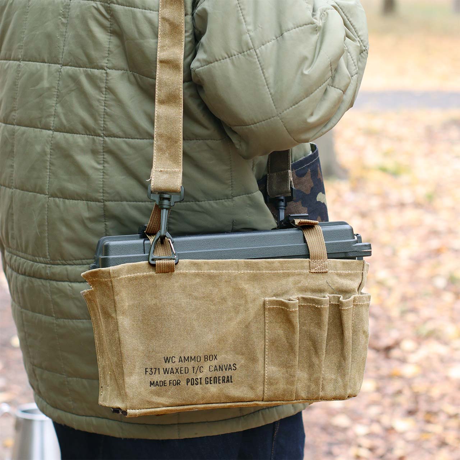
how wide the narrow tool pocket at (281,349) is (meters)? roughly 0.040m
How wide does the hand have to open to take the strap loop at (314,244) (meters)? Probably around 0.020m.
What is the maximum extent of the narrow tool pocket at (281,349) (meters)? around 0.126m
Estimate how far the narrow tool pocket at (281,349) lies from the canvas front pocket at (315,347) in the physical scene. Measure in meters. They're about 0.045m apart.
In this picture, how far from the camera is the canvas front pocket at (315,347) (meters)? Approximately 1.145m.
